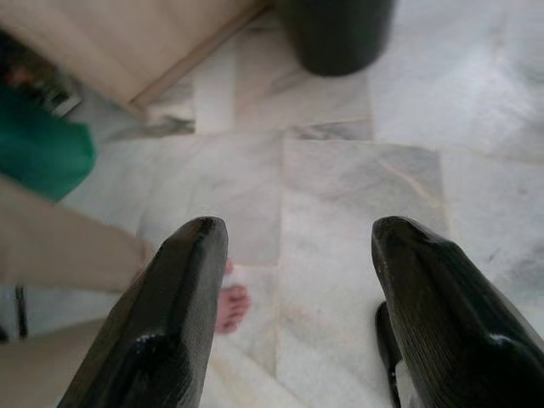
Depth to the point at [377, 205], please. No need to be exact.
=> Roughly 72 centimetres
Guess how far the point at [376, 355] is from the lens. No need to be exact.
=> Roughly 64 centimetres
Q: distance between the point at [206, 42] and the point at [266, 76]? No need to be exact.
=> Roughly 17 centimetres
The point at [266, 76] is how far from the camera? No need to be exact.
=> Roughly 88 centimetres
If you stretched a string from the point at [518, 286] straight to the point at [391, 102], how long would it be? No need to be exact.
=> Roughly 45 centimetres
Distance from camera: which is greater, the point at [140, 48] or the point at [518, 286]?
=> The point at [140, 48]
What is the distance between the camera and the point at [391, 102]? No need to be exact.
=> Roughly 78 centimetres
